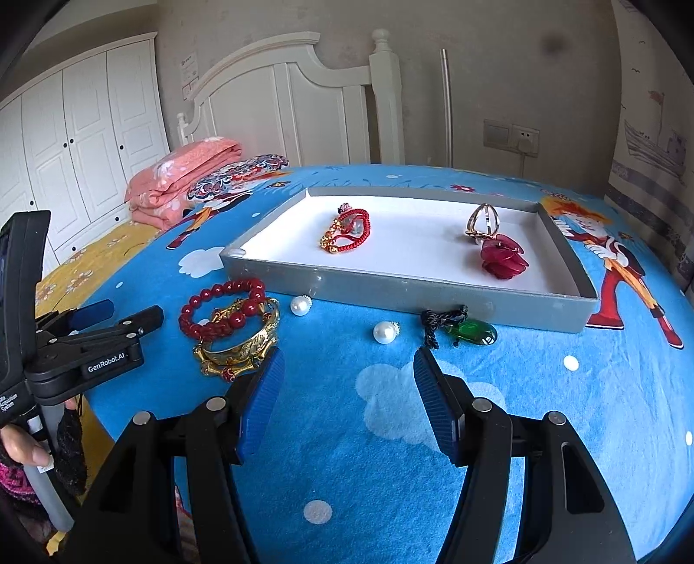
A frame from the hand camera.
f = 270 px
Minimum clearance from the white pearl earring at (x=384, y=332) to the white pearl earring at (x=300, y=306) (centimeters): 5
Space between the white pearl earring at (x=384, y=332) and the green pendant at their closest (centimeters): 3
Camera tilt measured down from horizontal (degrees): 37
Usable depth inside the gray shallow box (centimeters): 3
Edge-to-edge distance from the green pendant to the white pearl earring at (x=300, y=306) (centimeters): 9
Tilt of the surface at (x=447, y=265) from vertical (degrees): 88
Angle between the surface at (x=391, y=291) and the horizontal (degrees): 85
